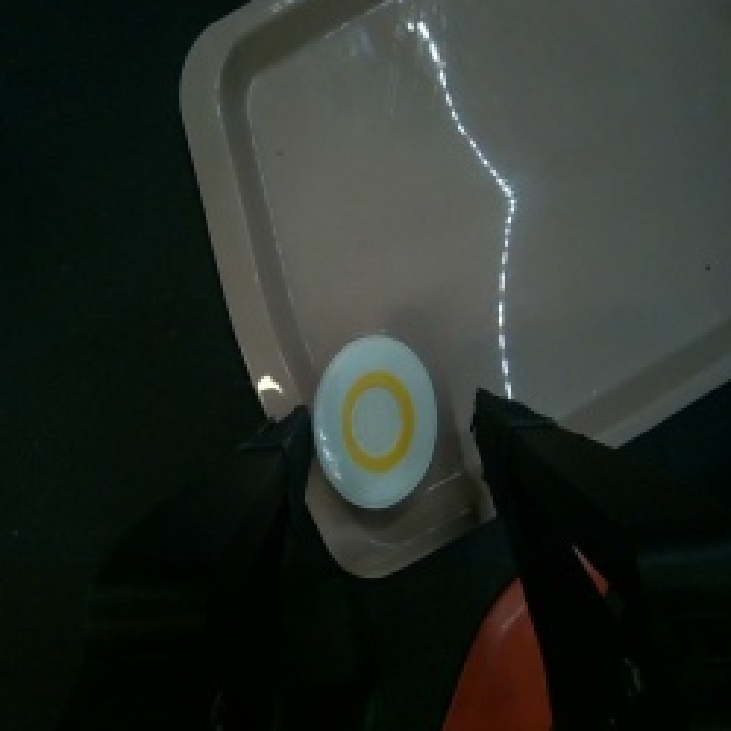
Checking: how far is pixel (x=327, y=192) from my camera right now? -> 18.5 centimeters
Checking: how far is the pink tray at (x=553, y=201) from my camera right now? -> 18.9 centimeters
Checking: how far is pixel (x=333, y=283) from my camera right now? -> 18.5 centimeters
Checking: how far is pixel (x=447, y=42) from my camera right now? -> 18.7 centimeters
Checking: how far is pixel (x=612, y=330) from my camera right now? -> 19.0 centimeters
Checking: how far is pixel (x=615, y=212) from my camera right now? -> 19.0 centimeters
